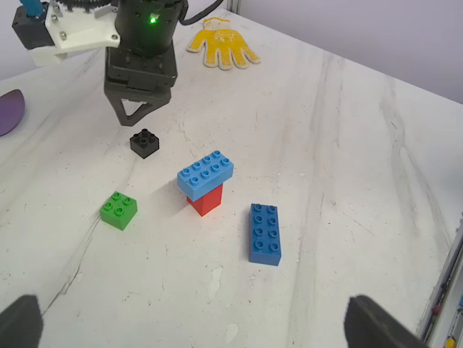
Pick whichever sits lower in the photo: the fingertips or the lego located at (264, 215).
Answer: the fingertips
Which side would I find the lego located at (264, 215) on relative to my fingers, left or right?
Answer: right
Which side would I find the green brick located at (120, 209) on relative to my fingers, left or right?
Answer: left
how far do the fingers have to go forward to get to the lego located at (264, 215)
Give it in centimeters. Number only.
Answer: 23.7
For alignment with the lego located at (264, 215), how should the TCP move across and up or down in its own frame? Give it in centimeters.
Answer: 8.0 to the right, 16.3 down
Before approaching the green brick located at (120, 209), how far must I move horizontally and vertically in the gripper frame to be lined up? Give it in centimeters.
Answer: 9.6 to the left, 15.3 down
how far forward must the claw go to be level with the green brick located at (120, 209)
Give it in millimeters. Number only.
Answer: 235
